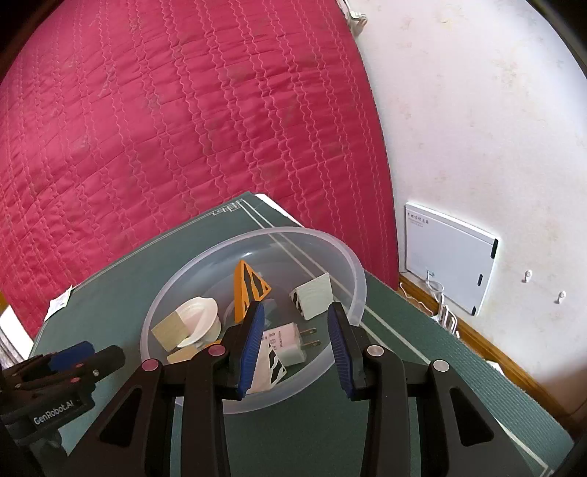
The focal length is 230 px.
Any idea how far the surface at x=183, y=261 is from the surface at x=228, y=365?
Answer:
333 mm
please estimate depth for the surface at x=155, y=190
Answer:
503 mm
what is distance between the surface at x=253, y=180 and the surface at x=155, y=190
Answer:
274 mm
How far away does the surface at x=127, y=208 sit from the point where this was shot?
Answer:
485 mm
